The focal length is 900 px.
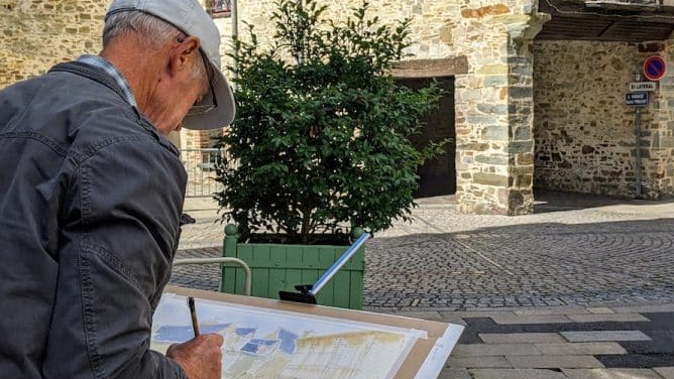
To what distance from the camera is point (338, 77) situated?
5.33 meters

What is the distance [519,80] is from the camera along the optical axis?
46.7ft

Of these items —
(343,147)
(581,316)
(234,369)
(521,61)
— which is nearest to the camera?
(234,369)

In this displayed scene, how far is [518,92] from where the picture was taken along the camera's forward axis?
1423cm

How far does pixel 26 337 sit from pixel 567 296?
22.5ft

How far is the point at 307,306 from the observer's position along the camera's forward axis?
2.72m

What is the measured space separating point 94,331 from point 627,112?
53.6ft

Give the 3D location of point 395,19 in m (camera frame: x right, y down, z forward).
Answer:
(1.05, -3.07, 16.29)

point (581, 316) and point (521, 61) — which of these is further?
point (521, 61)

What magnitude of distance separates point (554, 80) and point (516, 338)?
1251 centimetres

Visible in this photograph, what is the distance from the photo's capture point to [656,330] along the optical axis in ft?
21.8

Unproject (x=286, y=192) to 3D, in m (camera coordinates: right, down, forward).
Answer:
(-0.29, 0.01, 5.23)

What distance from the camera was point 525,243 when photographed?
36.6ft

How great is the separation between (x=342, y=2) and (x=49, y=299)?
54.0 feet

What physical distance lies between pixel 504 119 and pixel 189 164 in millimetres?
8770

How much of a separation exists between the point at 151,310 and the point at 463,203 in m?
13.7

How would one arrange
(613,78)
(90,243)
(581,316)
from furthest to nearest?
(613,78), (581,316), (90,243)

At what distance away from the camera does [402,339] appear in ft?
8.58

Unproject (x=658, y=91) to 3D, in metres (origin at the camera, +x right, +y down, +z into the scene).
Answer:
(5.91, -1.81, 16.19)

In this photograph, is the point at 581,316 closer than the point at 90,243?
No

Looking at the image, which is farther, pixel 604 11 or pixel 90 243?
pixel 604 11

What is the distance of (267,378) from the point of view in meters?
2.40

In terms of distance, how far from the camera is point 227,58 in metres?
16.2
